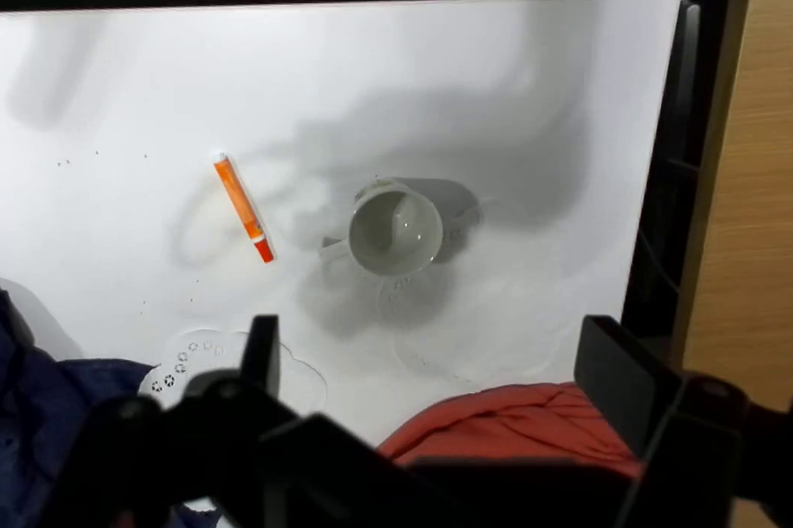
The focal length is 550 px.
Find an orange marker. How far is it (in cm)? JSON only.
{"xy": [244, 207], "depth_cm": 61.2}
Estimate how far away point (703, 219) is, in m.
0.66
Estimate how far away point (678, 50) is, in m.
0.59
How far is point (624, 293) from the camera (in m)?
0.69
